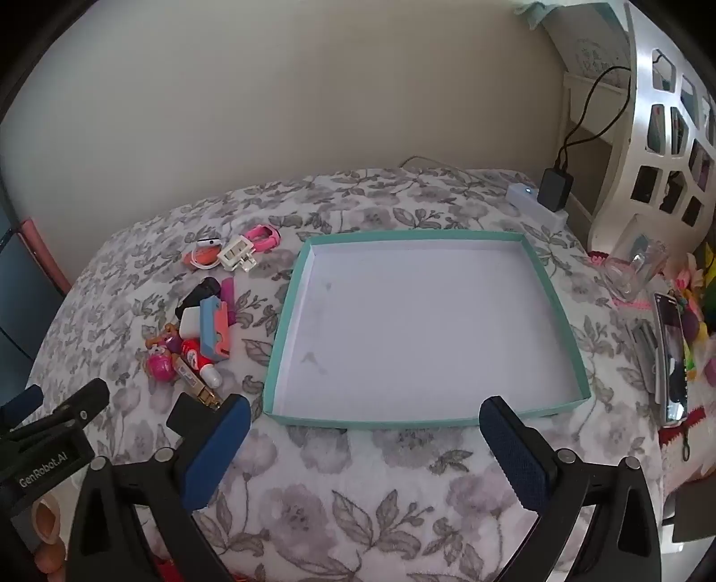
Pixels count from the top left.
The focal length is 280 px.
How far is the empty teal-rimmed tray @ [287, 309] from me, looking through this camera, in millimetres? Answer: About 281 millimetres.
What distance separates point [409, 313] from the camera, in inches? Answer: About 11.4 inches.
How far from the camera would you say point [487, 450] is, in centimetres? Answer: About 19.7 centimetres.
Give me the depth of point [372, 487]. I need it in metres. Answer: About 0.192 metres.
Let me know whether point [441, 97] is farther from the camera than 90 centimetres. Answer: No.
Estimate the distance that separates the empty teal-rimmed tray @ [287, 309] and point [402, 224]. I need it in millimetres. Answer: About 219 millimetres.
